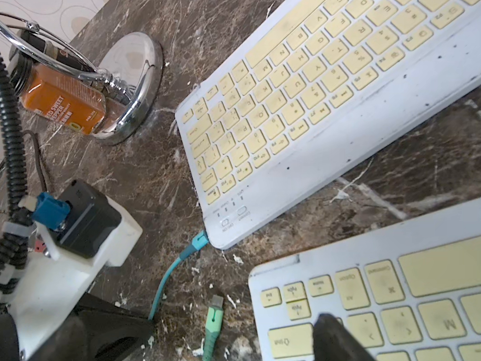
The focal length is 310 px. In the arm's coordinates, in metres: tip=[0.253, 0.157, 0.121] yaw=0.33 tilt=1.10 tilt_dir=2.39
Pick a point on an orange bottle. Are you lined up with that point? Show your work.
Orange bottle: pixel (65, 106)
Spot straight below the gripper: (333, 325)
Gap right in the picture ~ -0.239 m
Gap up in the picture ~ 0.202 m
Picture right, in the arm's axes = (cos(yaw), sin(yaw)) = (cos(0.33), sin(0.33)) = (0.946, 0.324)
Picture up, in the arm's axes = (-sin(yaw), cos(yaw)) = (-0.324, 0.946)
Move = gap right * picture right + gap up * picture up = -0.239 * (0.946, 0.324) + 0.202 * (-0.324, 0.946) = (-0.292, 0.114) m
Target = tip + move = (0.253, 0.157) + (-0.292, 0.114) = (-0.039, 0.271) m
Length of the move = sqrt((-0.292)**2 + 0.114**2) = 0.313 m
Lined up (within 0.02 m)? 0.313 >= 0.02, so no
